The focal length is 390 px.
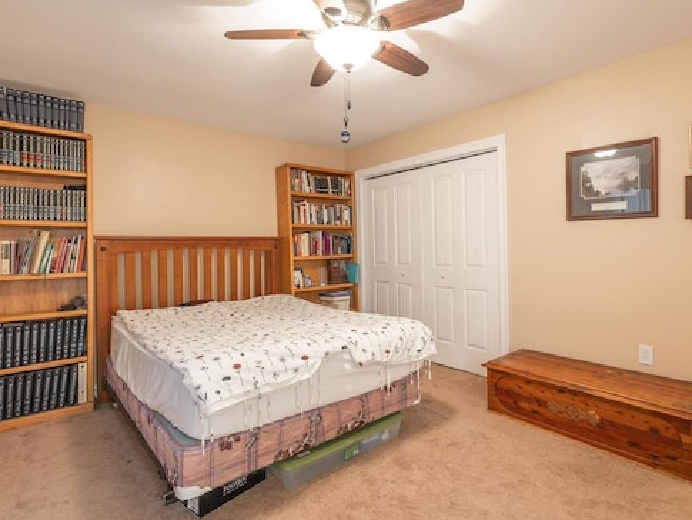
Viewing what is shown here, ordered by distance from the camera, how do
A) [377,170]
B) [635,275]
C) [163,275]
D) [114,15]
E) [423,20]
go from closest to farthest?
[423,20] < [114,15] < [635,275] < [163,275] < [377,170]

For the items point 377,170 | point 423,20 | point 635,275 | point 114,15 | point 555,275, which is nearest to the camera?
point 423,20

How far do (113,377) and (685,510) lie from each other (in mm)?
3250

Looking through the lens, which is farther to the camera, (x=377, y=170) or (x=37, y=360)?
(x=377, y=170)

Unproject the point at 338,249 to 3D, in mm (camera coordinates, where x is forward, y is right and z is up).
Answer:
(4440, -71, 125)

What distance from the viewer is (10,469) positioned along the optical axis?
2145 mm

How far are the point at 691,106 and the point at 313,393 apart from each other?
104 inches

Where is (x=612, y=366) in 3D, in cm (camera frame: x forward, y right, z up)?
(247, 176, -70)

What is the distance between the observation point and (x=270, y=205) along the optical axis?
13.5ft

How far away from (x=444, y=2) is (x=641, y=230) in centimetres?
189

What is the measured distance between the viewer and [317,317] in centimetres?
260

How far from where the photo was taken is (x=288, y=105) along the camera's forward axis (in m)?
3.15

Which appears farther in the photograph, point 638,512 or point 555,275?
point 555,275

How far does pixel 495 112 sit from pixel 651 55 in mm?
1066

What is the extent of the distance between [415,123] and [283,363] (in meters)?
2.77

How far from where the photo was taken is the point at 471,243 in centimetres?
339

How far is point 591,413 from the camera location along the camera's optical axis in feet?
6.94

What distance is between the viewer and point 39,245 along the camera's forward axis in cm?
280

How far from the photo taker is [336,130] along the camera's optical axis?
12.7 ft

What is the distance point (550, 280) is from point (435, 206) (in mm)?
1267

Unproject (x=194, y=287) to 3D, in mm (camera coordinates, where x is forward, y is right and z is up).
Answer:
(3568, -1348, -248)

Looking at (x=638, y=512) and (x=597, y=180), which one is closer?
(x=638, y=512)

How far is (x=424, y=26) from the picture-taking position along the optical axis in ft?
6.65
